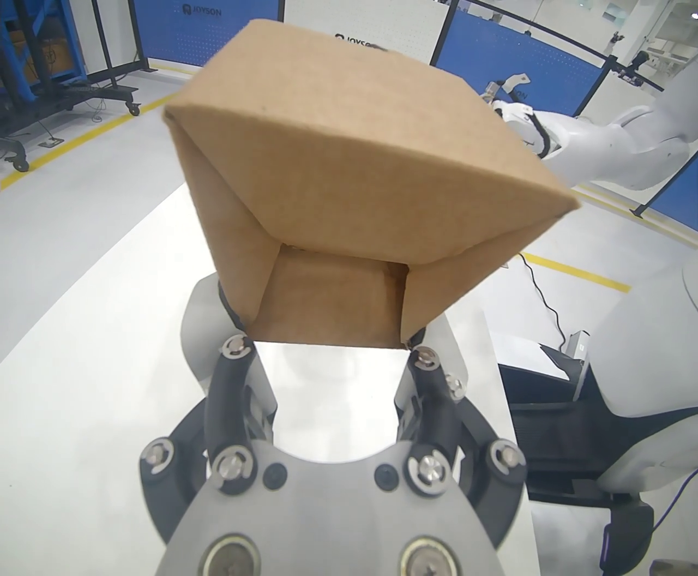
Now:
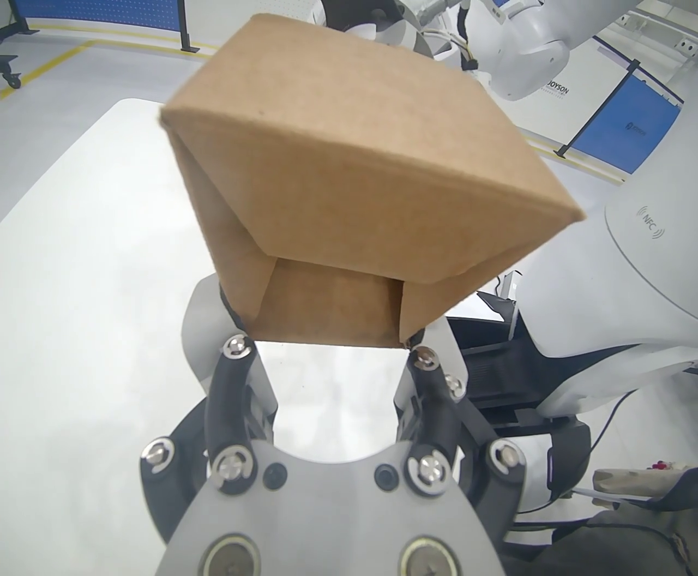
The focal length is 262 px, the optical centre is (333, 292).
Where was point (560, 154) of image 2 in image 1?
[637, 213]
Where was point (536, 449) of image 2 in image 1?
[592, 523]
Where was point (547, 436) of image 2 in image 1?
[606, 511]
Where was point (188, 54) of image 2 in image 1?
hidden
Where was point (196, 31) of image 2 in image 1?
hidden
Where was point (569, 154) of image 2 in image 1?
[646, 215]
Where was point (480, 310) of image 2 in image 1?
[541, 363]
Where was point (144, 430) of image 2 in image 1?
hidden
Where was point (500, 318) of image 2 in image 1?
[565, 376]
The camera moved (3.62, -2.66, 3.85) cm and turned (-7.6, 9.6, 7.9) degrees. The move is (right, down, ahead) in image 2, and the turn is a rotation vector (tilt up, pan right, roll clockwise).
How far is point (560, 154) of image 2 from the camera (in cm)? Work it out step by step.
Match in image 1: (637, 213)
Lens distortion: too large to triangulate
Depth by eye ≈ 311.8 cm
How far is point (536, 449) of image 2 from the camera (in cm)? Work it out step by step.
Match in image 1: (592, 523)
Lens distortion: too large to triangulate
Depth by eye ≈ 56.8 cm
